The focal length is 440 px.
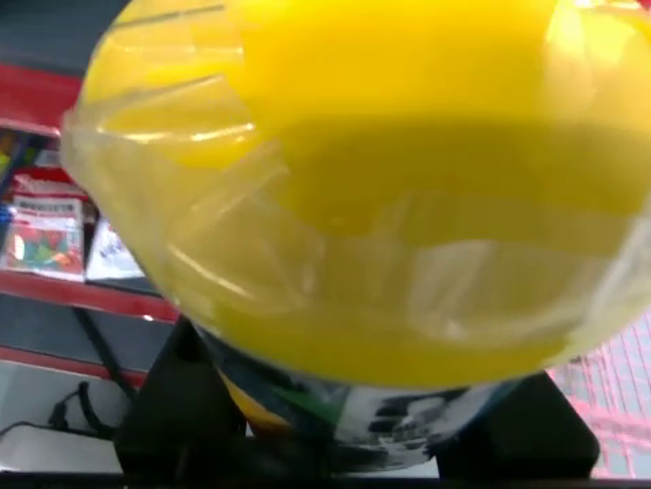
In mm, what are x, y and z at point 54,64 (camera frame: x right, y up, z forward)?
(-169, 113, 270)

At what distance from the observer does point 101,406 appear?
972mm

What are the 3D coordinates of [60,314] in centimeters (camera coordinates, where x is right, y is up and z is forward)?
(-60.1, -15.9, 98.0)

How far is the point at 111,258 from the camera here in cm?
63.0

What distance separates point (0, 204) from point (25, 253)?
9.4 centimetres

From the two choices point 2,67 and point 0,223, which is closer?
point 2,67

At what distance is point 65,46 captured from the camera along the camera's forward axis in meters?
0.278

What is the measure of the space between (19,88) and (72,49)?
0.136ft

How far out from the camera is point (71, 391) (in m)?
0.986

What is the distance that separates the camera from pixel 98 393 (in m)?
0.985

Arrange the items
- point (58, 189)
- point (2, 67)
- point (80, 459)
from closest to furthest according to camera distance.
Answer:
1. point (2, 67)
2. point (58, 189)
3. point (80, 459)

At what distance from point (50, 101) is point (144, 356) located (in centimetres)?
81.3

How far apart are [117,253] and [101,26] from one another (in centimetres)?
40.6

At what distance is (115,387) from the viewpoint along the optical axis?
984 millimetres

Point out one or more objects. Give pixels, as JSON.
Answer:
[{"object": "yellow-lidded chip can", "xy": [389, 177]}]

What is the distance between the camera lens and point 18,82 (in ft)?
0.873

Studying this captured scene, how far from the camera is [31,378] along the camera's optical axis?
989 millimetres
